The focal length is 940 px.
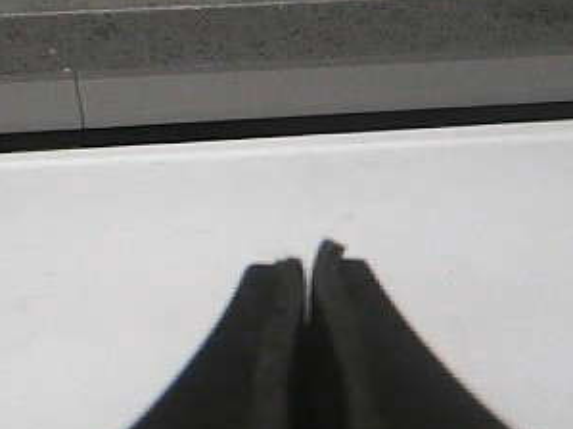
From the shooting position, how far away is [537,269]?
49.6 centimetres

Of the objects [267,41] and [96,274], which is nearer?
[96,274]

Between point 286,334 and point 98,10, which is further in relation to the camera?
point 98,10

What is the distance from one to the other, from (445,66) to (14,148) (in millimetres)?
277

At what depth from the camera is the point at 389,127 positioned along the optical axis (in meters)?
0.606

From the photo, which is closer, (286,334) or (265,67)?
(286,334)

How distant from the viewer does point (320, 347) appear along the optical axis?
10.7cm

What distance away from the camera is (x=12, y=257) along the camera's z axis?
51.8cm

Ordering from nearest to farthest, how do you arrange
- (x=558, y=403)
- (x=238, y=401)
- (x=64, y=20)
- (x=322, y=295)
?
(x=238, y=401) → (x=322, y=295) → (x=558, y=403) → (x=64, y=20)

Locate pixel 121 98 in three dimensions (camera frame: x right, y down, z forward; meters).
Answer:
(-0.102, -0.072, 0.581)

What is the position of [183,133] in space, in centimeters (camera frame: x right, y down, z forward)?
(-6.7, -5.2, 60.2)

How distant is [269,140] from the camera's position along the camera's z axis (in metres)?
0.597

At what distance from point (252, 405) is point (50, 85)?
0.515 meters

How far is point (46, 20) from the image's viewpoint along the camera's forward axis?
1.766 feet

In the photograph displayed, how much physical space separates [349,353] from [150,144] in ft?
1.686

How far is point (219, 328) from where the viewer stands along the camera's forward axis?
0.345ft

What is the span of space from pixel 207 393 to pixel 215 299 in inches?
15.74

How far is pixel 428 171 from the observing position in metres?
0.566

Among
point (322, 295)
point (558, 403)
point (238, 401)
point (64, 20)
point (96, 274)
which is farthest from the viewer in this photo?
point (64, 20)

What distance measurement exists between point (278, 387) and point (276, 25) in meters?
0.474

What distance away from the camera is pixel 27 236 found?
0.530 metres

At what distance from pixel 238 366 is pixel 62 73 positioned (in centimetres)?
49.7

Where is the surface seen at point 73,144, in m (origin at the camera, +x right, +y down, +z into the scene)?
(-0.136, -0.045, 0.604)
